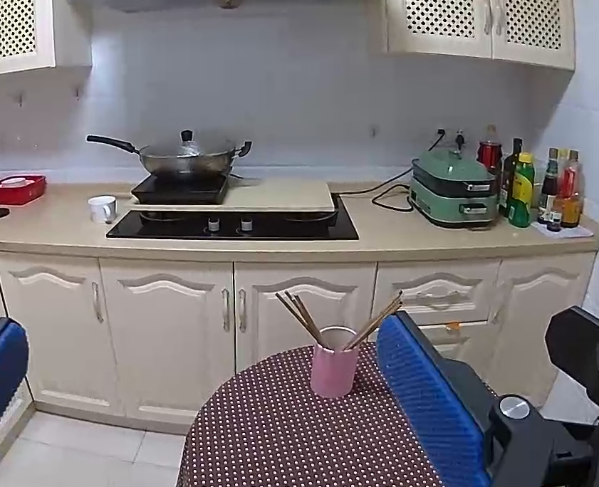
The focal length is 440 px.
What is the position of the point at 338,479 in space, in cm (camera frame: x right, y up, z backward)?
(7.5, -35.3, -59.3)

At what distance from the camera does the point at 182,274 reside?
3.982ft

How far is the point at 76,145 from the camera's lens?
161.7cm

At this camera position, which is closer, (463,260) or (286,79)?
(463,260)

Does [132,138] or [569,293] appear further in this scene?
[132,138]

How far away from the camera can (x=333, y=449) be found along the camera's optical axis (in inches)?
25.70

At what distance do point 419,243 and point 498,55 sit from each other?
26.92 inches

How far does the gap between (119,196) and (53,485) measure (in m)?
1.097

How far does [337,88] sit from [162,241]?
870 millimetres

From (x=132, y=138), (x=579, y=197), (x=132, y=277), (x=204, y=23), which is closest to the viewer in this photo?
(x=132, y=277)

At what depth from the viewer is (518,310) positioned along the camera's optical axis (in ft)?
4.299

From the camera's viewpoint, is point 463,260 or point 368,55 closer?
point 463,260

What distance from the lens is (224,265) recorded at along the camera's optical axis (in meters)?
1.205

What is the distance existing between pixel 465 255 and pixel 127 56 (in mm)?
1400

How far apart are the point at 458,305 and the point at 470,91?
850mm

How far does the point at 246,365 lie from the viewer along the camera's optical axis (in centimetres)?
134.2

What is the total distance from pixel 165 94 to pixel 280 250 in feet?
2.733

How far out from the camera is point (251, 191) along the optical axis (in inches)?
56.07

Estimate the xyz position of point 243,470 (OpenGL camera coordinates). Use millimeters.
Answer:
(-67, -346, -602)

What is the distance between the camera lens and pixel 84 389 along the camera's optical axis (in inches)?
54.75

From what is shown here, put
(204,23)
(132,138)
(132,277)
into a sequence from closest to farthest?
(132,277) → (204,23) → (132,138)

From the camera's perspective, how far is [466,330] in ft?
4.342

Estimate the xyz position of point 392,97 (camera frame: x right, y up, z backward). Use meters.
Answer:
(0.372, 0.541, -1.599)
